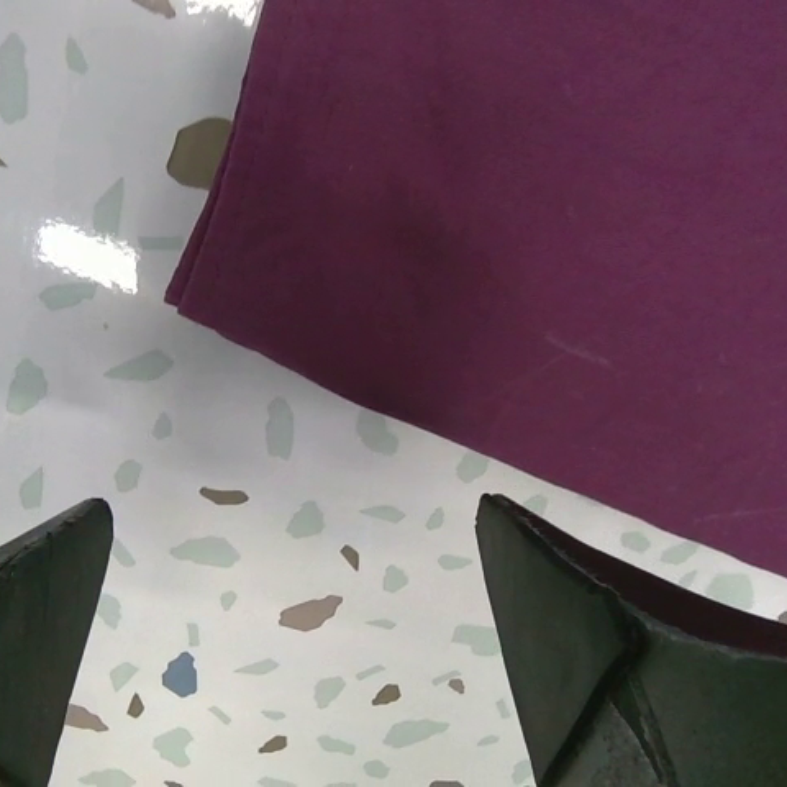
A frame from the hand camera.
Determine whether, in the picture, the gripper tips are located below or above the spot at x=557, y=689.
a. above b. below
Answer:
a
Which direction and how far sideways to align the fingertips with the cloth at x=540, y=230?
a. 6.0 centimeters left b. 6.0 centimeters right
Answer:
b
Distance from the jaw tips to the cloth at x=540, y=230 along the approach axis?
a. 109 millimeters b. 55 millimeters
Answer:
b
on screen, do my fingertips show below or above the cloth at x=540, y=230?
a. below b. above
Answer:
a
